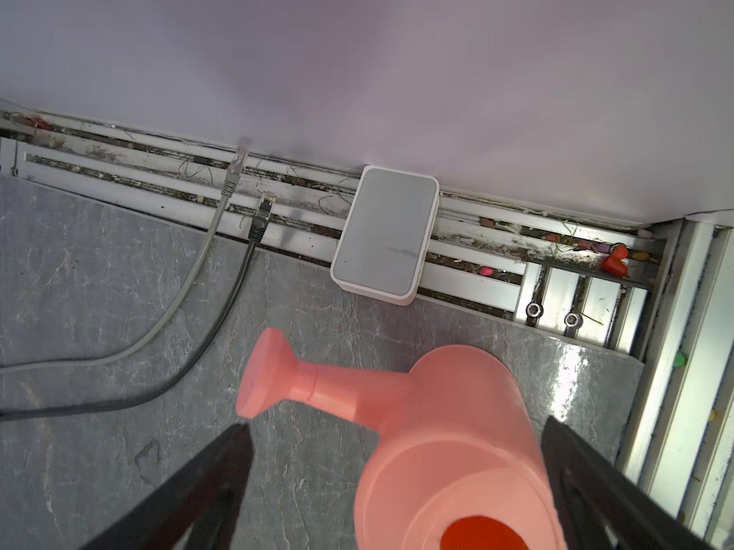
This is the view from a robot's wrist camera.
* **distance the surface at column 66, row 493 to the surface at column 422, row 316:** 18.2 in
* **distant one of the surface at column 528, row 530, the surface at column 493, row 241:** The surface at column 493, row 241
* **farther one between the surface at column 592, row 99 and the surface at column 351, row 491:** The surface at column 351, row 491
